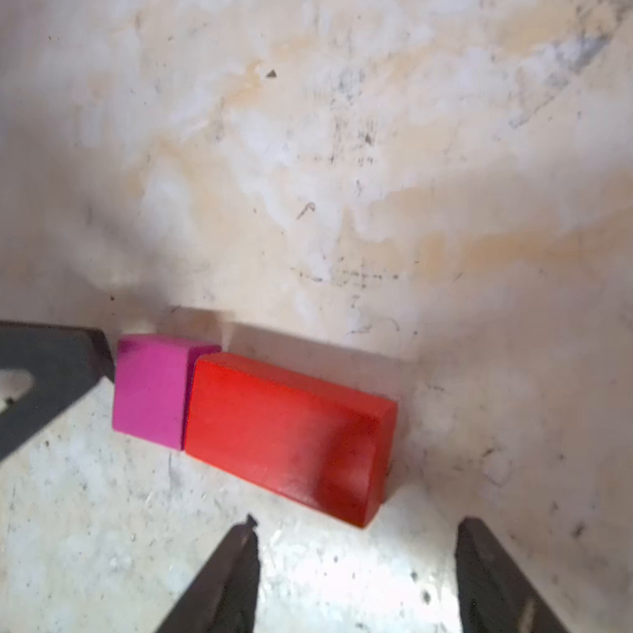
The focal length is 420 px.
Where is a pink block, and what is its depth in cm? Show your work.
Location: (153, 381)
Edges: (142, 438), (172, 337)
Size in pixels = sqrt((172 - 142)^2 + (438 - 337)^2) = 105 px
Physical size: about 3.2 cm
Distance from the camera = focal length * physical size / size in pixels = 420 * 3.2 / 105 = 12.8 cm
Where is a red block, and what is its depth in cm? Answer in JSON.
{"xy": [291, 431], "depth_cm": 11.3}
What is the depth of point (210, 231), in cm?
14.4
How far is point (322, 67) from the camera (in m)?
0.129
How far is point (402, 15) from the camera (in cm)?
11.9
